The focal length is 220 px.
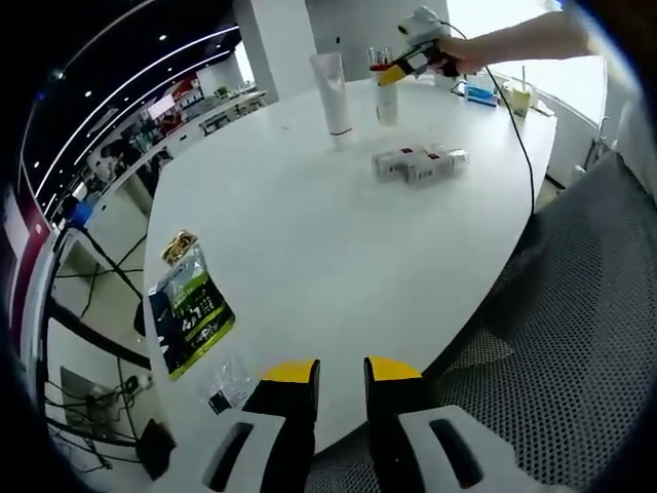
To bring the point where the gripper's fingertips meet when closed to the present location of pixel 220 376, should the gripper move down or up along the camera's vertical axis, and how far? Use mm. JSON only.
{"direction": "down", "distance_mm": 57}

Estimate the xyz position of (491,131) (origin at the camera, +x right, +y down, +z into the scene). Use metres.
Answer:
(0.387, -0.326, 0.377)

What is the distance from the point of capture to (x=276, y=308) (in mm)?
193

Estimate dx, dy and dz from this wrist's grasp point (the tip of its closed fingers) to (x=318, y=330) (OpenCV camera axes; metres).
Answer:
(-0.014, 0.008, 0.050)

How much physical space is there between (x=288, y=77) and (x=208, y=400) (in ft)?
9.680

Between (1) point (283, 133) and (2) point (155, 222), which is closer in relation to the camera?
(2) point (155, 222)

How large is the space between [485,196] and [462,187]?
3.5 cm

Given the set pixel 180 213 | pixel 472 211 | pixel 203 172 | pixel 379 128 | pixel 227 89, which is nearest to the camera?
pixel 472 211

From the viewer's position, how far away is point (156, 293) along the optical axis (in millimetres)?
229

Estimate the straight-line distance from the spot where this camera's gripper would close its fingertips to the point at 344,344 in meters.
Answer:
0.043

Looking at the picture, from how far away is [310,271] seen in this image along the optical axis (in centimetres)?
21.1

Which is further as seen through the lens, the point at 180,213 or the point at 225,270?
the point at 180,213

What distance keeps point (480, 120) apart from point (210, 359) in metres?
0.777

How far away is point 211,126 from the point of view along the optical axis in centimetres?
304.1

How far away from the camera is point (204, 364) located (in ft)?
0.544

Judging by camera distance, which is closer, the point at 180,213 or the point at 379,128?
the point at 180,213

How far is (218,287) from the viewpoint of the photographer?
21.9cm

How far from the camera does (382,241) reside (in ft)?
0.719

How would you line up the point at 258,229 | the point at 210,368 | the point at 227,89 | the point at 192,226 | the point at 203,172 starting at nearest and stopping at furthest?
the point at 210,368
the point at 258,229
the point at 192,226
the point at 203,172
the point at 227,89

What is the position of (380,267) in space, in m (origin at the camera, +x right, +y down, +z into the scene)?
(0.039, 0.007, 0.201)

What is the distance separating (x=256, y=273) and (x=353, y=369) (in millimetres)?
140

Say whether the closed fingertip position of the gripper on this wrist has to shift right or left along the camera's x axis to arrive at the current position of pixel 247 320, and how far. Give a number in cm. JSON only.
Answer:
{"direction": "left", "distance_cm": 8.4}

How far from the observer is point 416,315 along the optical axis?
16.8 centimetres

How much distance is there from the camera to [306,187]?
300 millimetres

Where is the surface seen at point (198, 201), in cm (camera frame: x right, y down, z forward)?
(-27.8, -11.6, 35.4)

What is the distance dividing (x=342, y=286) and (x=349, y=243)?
0.050 m

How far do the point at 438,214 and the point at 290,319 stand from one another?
197 mm
